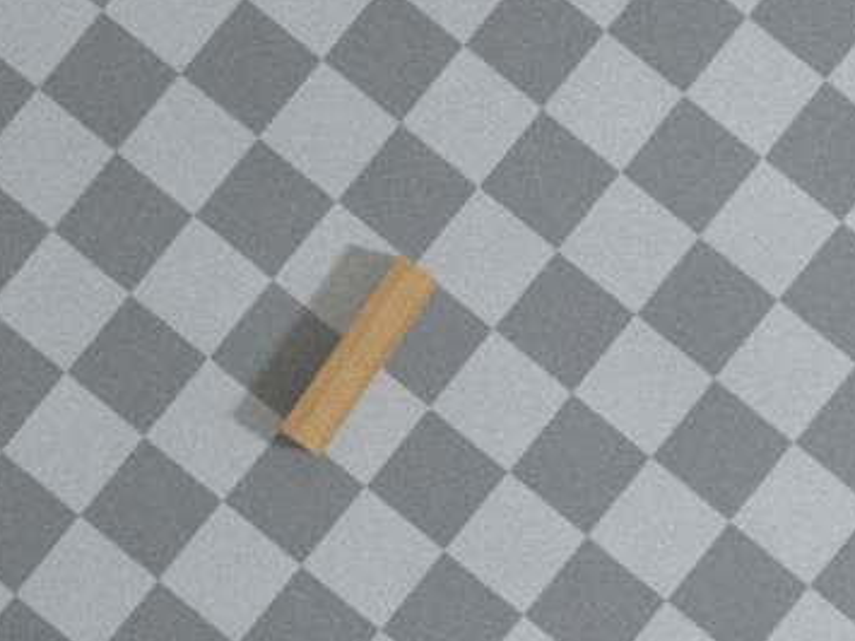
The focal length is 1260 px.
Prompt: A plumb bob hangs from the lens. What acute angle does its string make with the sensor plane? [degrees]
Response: 85°

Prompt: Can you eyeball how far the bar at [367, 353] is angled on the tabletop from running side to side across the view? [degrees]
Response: 55°

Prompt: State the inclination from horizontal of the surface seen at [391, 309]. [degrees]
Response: 0°

